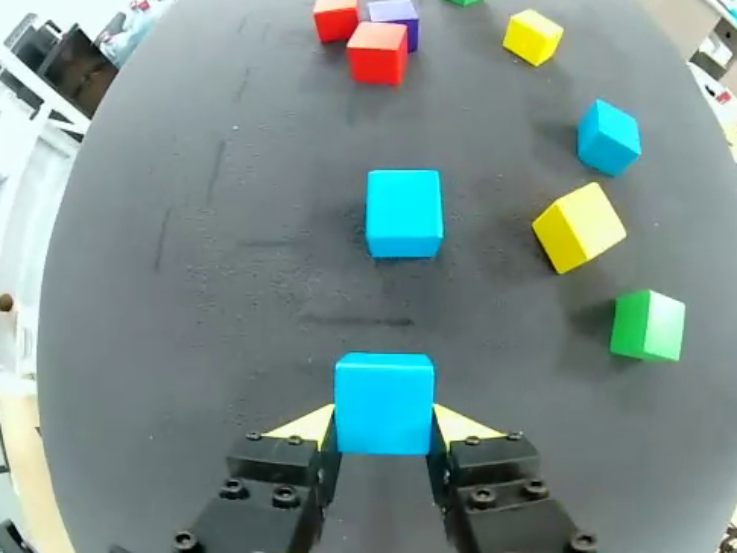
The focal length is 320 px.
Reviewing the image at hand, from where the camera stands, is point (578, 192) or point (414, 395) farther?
point (578, 192)

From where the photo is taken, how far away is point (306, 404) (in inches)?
5.55

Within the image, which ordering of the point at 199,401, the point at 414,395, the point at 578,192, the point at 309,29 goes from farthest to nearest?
the point at 309,29, the point at 199,401, the point at 578,192, the point at 414,395

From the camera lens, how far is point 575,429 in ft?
0.405

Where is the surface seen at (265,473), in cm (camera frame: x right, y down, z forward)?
(-2.6, 4.8, 6.5)

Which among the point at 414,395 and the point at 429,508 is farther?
the point at 429,508

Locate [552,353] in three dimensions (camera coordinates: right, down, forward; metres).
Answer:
(0.089, 0.037, 0.134)

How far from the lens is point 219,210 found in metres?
0.169

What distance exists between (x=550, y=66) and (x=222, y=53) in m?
0.265

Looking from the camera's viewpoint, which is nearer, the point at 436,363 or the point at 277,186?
the point at 436,363

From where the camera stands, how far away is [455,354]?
0.457 ft

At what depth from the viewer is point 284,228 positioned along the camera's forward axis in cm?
16.1

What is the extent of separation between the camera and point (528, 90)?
0.167 meters

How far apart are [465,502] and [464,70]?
22.6 cm

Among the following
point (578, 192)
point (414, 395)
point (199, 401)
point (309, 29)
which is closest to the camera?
point (414, 395)

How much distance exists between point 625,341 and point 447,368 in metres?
0.093

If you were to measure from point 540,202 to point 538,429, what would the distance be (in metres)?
0.117

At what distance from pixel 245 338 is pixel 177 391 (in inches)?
2.23

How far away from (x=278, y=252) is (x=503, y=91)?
0.558 feet

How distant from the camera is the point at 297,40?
0.198 m

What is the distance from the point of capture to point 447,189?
0.157m

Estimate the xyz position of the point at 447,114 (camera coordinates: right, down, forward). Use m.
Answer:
(0.045, -0.096, 0.167)

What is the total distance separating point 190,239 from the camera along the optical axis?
167mm
